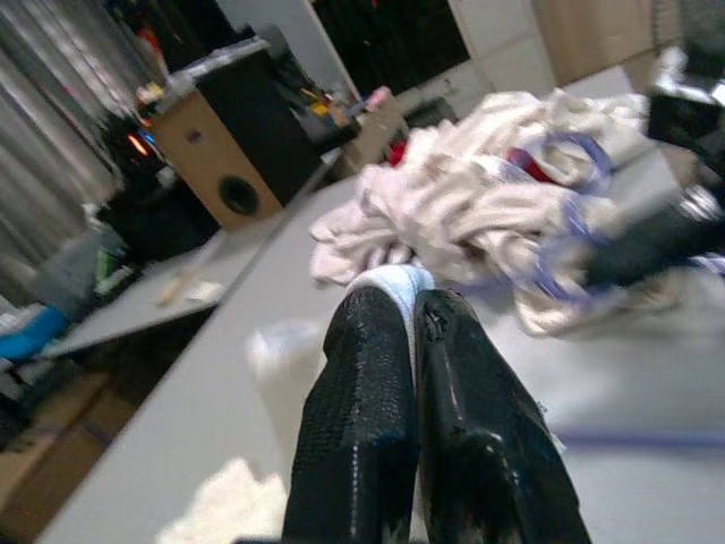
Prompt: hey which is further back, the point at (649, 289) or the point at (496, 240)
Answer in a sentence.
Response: The point at (496, 240) is more distant.

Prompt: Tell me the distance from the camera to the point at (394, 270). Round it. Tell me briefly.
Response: Close to 10 cm.

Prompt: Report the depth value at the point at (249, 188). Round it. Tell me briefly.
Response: Somewhere near 110 cm.

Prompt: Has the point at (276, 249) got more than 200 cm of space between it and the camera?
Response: nope

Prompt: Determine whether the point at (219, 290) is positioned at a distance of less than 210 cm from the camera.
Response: yep

